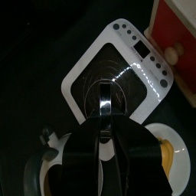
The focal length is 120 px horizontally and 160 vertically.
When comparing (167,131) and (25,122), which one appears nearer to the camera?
(167,131)

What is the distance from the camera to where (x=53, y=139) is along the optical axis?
20.0 cm

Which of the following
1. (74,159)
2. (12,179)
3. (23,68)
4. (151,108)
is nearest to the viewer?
(74,159)

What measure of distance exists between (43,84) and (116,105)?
0.594ft

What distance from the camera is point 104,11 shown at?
28.2cm

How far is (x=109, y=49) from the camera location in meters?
0.236

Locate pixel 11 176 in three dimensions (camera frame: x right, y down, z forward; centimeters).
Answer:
(-19.3, 13.2, 26.8)

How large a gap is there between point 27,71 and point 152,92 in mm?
302

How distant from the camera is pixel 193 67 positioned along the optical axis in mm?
176

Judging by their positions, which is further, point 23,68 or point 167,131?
point 23,68

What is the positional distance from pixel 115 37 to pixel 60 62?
13.6 cm

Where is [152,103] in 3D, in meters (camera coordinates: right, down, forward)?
(0.091, 0.006, 0.201)

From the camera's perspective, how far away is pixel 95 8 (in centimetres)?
29.0

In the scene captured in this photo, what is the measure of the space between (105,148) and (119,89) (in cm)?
8.3

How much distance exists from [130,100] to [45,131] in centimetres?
15.2

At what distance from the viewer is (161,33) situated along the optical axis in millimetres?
203

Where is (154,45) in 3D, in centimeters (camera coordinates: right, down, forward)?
(11.0, -7.6, 23.0)

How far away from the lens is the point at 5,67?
34.0 cm

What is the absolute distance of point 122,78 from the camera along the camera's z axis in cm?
22.3

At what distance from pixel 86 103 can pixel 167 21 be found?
16.6cm

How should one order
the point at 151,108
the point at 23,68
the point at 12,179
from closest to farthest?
the point at 151,108, the point at 12,179, the point at 23,68

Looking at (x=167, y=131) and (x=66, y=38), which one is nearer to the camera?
(x=167, y=131)

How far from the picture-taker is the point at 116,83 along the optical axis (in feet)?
0.737
